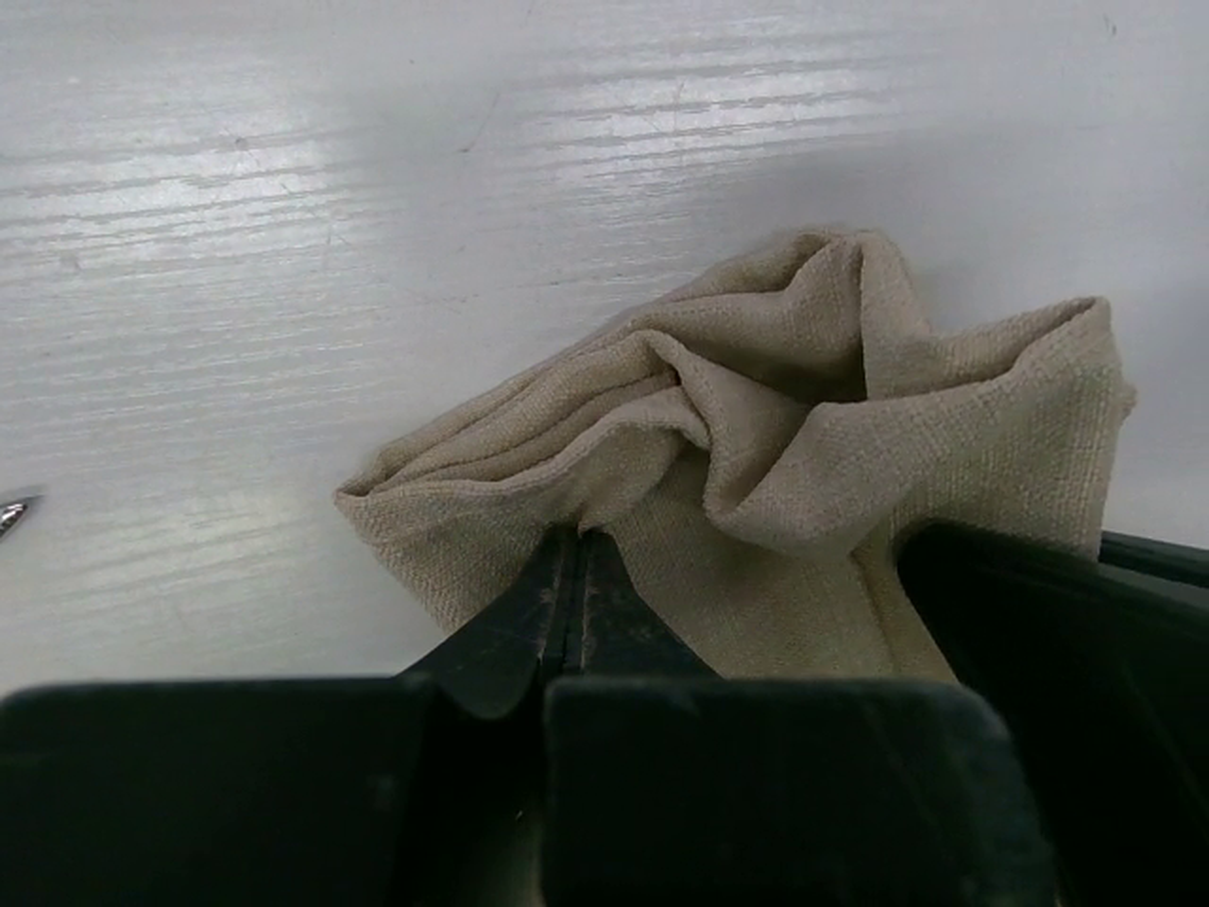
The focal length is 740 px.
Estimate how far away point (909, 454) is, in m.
0.11
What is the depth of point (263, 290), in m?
0.13
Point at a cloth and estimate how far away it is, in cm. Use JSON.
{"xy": [775, 416], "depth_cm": 13.8}
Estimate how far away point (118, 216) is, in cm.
12.0
